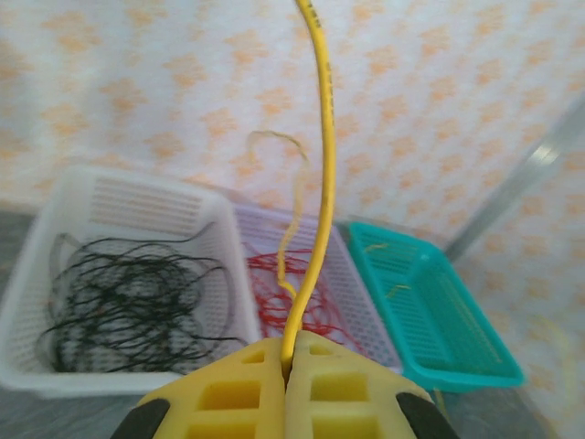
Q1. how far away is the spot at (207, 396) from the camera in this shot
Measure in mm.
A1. 67

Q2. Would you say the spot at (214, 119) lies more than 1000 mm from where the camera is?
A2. No

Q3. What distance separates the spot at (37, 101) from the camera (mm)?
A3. 492

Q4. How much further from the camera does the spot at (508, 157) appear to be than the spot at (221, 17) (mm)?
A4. 320

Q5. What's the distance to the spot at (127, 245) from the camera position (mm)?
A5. 588

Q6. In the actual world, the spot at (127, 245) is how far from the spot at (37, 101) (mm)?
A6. 241

